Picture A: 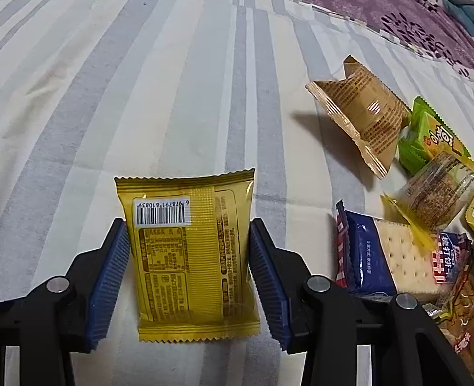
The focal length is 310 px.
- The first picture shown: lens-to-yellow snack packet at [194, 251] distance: 5 in.
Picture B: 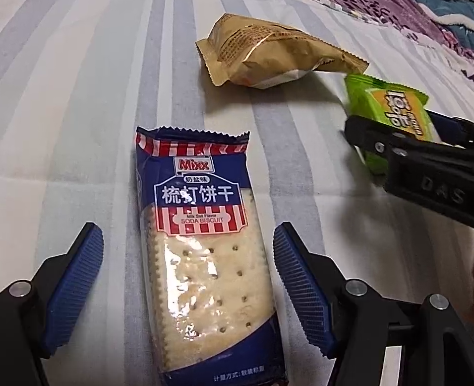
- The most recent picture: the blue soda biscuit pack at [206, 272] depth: 4 in.
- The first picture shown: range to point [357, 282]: 6 in.
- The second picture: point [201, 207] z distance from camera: 5 in.
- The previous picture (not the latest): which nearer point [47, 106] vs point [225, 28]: Point [47, 106].
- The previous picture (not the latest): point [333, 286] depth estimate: 3 in.
